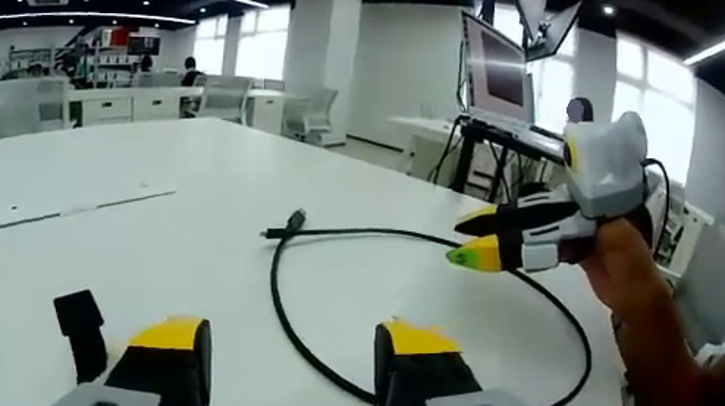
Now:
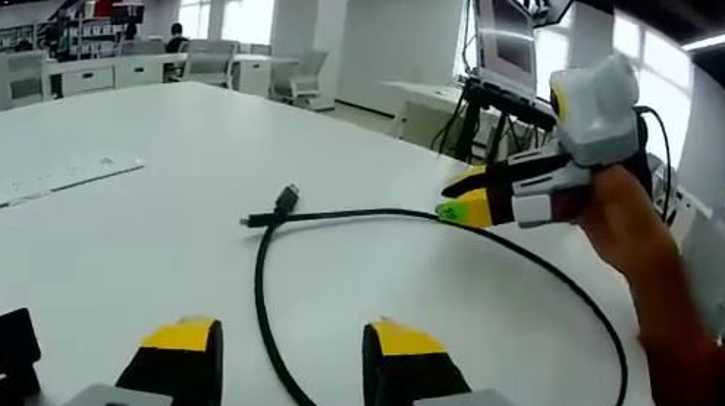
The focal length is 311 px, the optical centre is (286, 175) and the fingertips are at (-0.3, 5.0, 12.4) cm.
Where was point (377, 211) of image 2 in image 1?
[378, 230]
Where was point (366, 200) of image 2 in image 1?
[367, 221]
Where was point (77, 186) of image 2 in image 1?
[118, 205]
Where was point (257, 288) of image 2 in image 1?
[274, 283]
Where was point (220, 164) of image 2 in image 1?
[241, 193]
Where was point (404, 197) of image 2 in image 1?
[403, 220]
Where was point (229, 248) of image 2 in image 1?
[246, 256]
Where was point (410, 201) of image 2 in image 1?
[409, 224]
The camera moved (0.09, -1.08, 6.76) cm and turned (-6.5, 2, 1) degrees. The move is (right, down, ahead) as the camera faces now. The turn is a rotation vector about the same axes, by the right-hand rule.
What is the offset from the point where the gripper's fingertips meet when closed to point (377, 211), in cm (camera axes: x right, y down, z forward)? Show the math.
In image 1: (378, 230)
Lens distortion: too large to triangulate
Depth: about 28.5 cm
Right of the camera: about 8.7 cm
Down from the camera: about 3.5 cm
Offset = (right, down, depth) - fingertips = (8.7, 3.5, 28.5) - (-0.3, 5.0, 12.4) = (9.0, -1.5, 16.1) cm
Would closing now pinch that exact spot? no
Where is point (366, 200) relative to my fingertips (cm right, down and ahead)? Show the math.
In image 1: (367, 221)
Lens distortion: too large to triangulate
Depth: about 32.0 cm
Right of the camera: about 8.4 cm
Down from the camera: about 2.6 cm
Offset = (right, down, depth) - fingertips = (8.4, 2.6, 32.0) - (-0.3, 5.0, 12.4) = (8.7, -2.4, 19.6) cm
Would closing now pinch that exact spot? no
